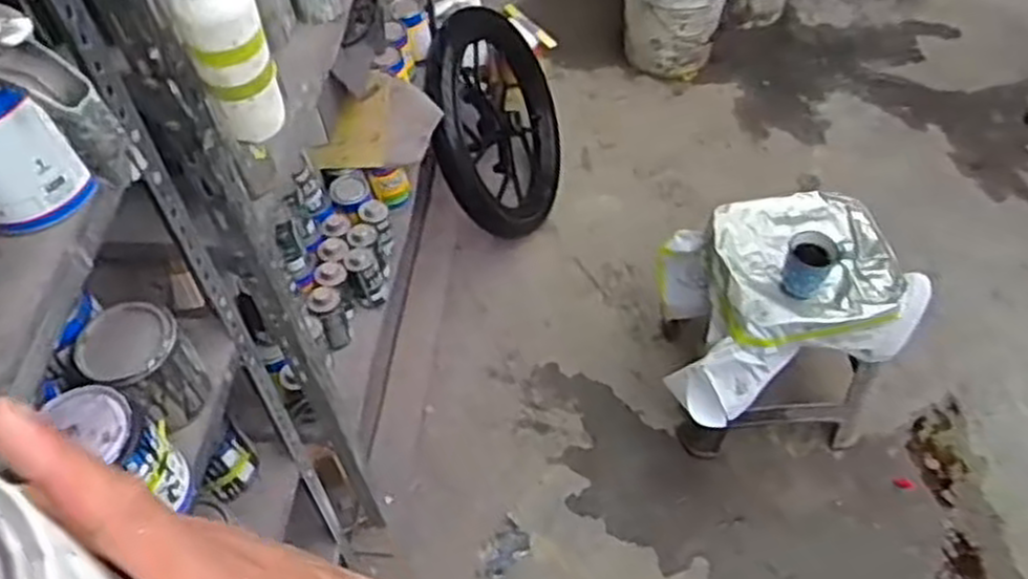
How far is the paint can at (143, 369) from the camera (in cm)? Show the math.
Edge pixels: (89, 322), (209, 394)
Actual size ≈ 14.5 cm
Apparent size = √((209 − 89)² + (394 − 322)²) = 140 px
Focal length ≈ 830 px
Distance from the camera = focal length × actual size ÷ apparent size = 830 × 14.5 ÷ 140 = 86.0 cm
